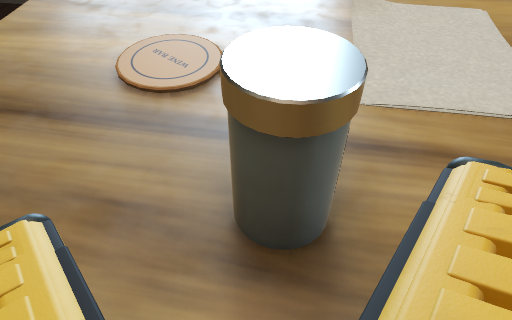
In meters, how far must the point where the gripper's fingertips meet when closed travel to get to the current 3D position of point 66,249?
0.051

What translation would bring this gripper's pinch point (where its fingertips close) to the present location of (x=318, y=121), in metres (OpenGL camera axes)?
(0.025, 0.035, -0.022)

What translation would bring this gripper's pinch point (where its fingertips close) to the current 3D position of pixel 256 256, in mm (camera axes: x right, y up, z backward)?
(2, -31, -85)

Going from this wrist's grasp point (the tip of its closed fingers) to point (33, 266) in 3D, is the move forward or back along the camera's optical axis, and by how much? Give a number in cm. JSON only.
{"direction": "back", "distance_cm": 2.8}

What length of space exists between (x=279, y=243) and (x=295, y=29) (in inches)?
4.22

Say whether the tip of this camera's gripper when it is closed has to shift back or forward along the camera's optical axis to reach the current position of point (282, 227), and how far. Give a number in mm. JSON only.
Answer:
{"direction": "forward", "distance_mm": 72}

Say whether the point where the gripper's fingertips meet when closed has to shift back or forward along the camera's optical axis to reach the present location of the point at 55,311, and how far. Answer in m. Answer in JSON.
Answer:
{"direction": "back", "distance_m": 0.041}

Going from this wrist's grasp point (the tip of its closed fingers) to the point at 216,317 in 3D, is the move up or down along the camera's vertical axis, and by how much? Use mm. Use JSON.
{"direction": "down", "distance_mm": 54}

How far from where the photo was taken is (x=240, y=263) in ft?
0.651

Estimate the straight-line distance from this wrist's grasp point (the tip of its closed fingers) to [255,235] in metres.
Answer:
0.087

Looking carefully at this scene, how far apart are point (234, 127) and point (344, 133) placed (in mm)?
47

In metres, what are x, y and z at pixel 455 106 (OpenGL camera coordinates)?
(0.156, 0.042, -0.294)

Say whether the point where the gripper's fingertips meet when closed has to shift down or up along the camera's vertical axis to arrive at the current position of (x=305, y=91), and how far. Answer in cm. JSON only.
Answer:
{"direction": "up", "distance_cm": 4.6}

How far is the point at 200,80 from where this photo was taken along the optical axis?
12.31 inches

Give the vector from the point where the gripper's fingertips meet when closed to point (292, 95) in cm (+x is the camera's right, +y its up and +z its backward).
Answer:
(1.5, 4.4, -1.8)

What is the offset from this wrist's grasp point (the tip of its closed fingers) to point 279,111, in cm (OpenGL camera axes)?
(1.1, 3.8, -1.9)

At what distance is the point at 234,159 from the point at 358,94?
0.064 metres

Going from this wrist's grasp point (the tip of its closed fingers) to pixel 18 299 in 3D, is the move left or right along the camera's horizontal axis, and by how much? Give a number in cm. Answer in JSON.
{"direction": "left", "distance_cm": 4.7}

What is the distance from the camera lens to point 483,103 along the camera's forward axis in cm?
29.7

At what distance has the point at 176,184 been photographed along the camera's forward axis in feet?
0.779
